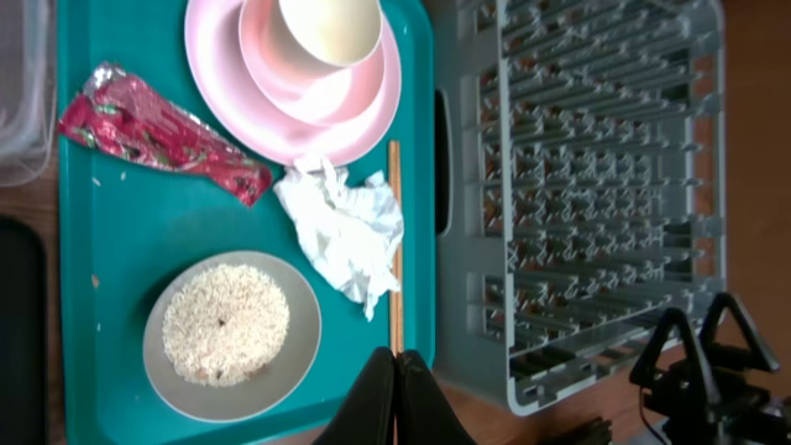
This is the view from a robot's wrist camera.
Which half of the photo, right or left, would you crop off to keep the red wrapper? right
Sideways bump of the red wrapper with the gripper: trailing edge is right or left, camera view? right
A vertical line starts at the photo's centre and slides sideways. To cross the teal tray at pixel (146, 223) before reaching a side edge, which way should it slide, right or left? left
